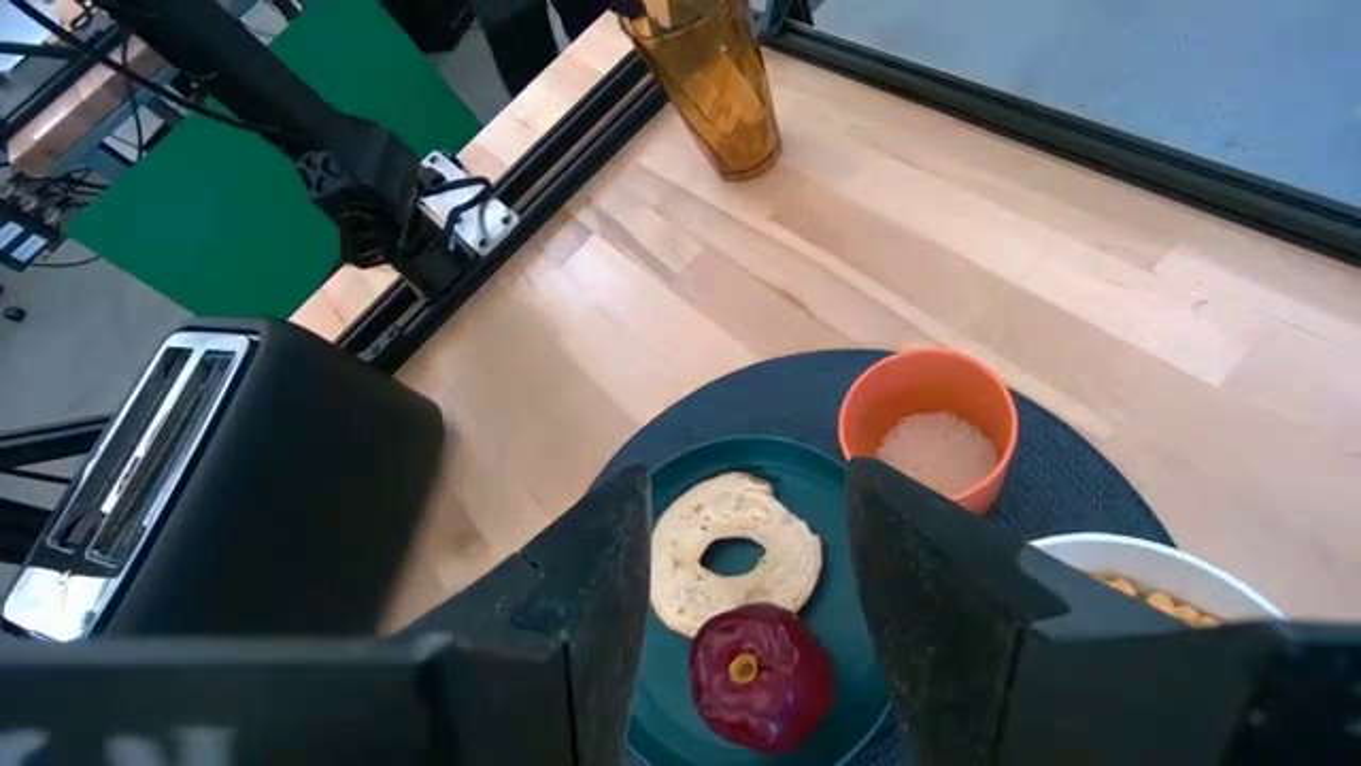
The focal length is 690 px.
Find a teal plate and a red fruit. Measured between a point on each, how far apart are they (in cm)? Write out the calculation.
Teal plate: pixel (862, 701), depth ≈ 35.5 cm
Red fruit: pixel (758, 656), depth ≈ 32.2 cm
Offset in the image plane ≈ 6.9 cm
Depth offset = 35.5 − 32.2 = 3.3 cm
Straight-line distance = √(offset in the image plane² + depth offset²) = √(6.9² + 3.3²) = 7.6 cm
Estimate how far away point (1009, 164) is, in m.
0.49
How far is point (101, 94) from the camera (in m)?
1.38
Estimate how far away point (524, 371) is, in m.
0.58
